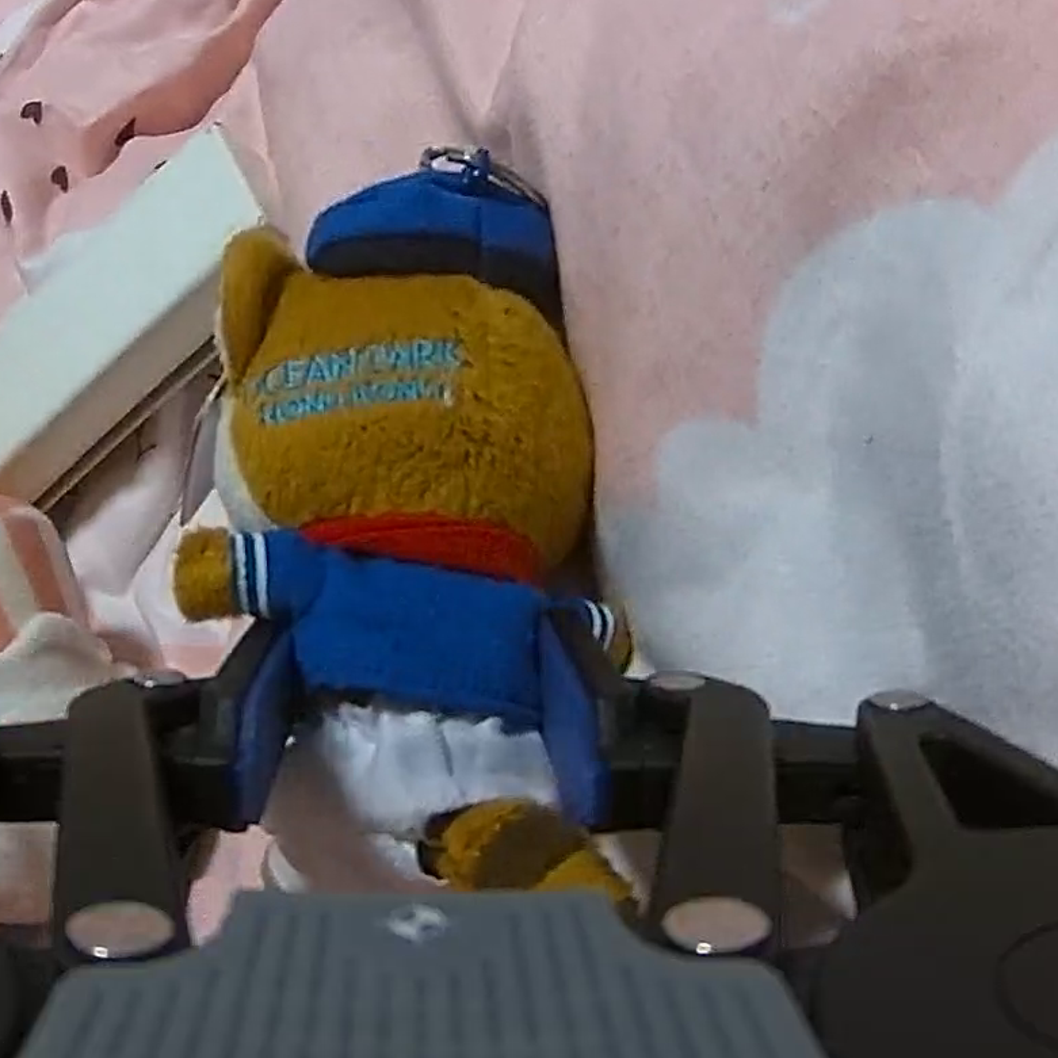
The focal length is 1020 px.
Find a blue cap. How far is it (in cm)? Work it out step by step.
Location: (449, 218)
Opposite edges: (346, 199), (554, 247)
Size in pixels = √((554 − 346)² + (247 − 199)²) = 213 px
True size ≈ 3.4 cm
Depth = focal length × true size / size in pixels = 1020 × 3.4 / 213 = 16.3 cm
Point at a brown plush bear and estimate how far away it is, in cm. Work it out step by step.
Location: (404, 463)
Opposite edges: (174, 587), (587, 517)
Size in pixels = √((587 − 174)² + (587 − 517)²) = 419 px
True size ≈ 5.9 cm
Depth = focal length × true size / size in pixels = 1020 × 5.9 / 419 = 14.4 cm
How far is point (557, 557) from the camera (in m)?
0.143
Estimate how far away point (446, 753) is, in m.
0.121
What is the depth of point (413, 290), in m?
0.151
